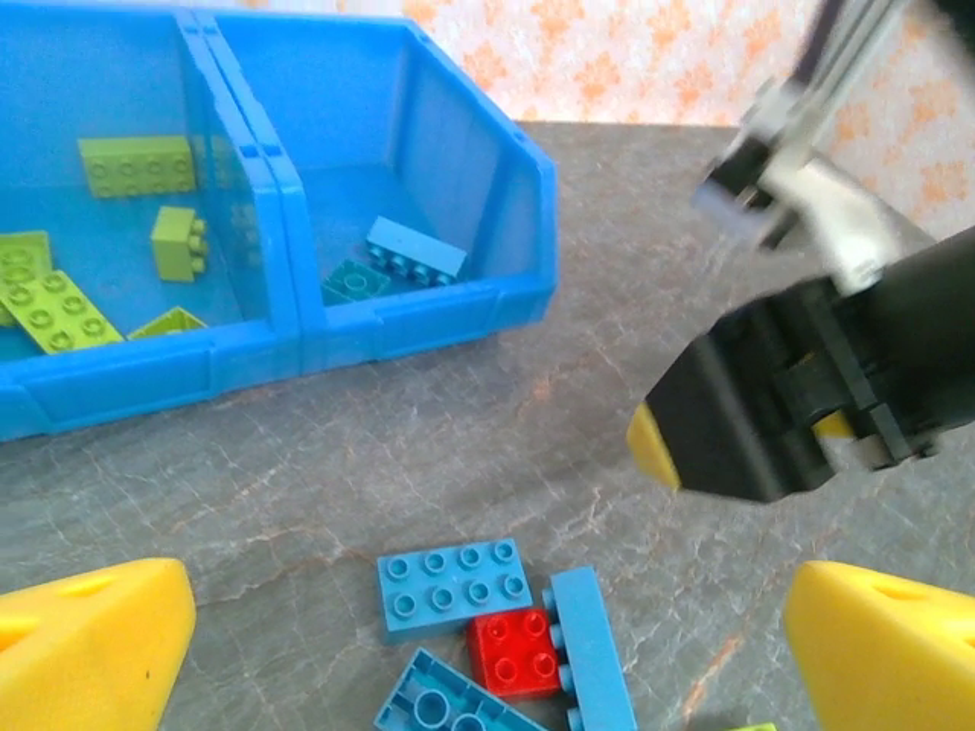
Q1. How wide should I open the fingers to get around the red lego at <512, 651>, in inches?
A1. 1.3 inches

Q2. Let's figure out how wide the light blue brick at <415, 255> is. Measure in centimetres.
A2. 3.0 centimetres

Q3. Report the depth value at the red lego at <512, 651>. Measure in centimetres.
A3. 24.4 centimetres

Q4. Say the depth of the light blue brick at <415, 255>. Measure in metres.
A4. 0.381 metres

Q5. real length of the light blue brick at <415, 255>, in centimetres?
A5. 6.4 centimetres

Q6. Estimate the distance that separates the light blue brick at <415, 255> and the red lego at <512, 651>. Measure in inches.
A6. 9.4 inches

